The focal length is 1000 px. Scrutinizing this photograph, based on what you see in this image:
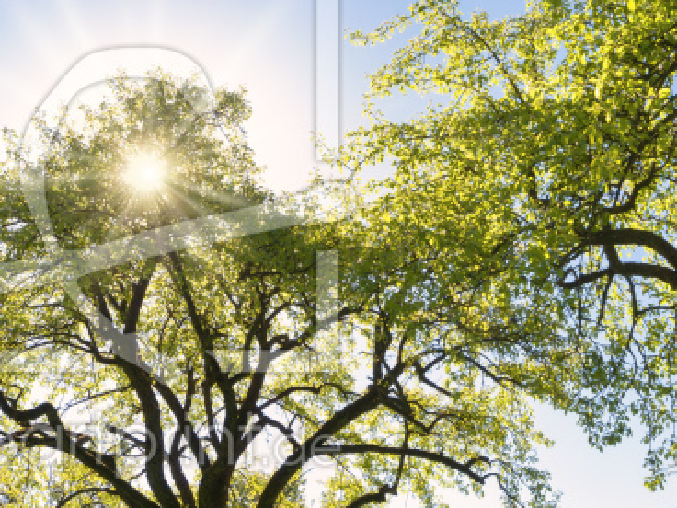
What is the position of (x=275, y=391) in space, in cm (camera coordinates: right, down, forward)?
(-144, 280, 2081)

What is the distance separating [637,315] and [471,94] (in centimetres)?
715

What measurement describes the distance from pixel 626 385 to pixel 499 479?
649 cm

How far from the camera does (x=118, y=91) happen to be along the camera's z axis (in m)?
18.7

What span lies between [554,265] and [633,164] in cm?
173

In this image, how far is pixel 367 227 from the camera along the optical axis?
17.2 metres

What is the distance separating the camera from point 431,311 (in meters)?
15.0

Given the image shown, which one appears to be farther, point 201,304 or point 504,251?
point 201,304

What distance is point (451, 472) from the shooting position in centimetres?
2072

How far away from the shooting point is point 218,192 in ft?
59.9

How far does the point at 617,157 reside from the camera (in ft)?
41.2

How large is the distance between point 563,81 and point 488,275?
4.05 meters

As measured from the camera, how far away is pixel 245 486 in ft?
78.6

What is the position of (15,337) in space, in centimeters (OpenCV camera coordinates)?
(-640, 168, 1892)

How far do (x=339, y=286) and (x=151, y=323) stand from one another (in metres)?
4.48

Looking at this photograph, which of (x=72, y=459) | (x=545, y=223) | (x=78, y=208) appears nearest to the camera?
(x=545, y=223)

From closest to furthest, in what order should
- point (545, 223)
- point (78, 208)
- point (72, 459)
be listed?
1. point (545, 223)
2. point (78, 208)
3. point (72, 459)

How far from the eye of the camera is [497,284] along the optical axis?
12901 millimetres

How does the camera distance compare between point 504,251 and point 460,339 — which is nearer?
point 504,251

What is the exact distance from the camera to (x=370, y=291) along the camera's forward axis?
598 inches

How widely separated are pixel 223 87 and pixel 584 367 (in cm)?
817

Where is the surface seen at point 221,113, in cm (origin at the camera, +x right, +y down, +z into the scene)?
(-232, -271, 1901)

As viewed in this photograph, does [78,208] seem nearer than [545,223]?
No
